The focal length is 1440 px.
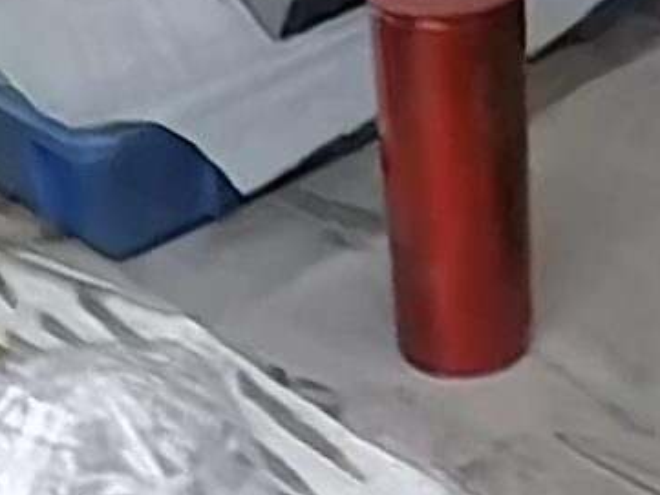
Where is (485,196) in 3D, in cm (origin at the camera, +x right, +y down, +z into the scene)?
(6.3, -2.1, 58.3)

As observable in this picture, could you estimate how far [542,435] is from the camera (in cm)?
56.5

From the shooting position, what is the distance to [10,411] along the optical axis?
0.512m

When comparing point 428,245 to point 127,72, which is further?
point 127,72

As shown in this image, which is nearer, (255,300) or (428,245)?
(428,245)

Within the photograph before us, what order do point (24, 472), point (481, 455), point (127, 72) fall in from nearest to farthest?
point (24, 472) < point (481, 455) < point (127, 72)

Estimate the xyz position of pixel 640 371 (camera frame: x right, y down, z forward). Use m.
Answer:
(0.129, 0.052, 0.596)

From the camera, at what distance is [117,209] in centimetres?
71.4

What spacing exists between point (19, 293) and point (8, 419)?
188 mm

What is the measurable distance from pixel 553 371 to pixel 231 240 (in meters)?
0.183

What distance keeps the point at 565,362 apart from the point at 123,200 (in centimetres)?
24.1

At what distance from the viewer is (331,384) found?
610mm

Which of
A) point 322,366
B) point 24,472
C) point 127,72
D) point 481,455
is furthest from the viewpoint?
point 127,72

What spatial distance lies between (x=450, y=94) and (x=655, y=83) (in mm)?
299

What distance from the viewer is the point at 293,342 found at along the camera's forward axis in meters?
0.637

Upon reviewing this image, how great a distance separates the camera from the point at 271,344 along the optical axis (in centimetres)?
63.4

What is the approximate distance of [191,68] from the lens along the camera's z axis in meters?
0.711

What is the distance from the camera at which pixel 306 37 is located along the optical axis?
2.339 ft

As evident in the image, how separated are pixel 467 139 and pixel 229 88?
0.550 feet

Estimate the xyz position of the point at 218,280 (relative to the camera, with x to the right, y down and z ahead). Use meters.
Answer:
(-0.052, 0.015, 0.669)

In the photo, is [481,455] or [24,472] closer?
[24,472]

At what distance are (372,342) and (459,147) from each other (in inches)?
4.35

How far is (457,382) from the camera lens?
0.600 meters
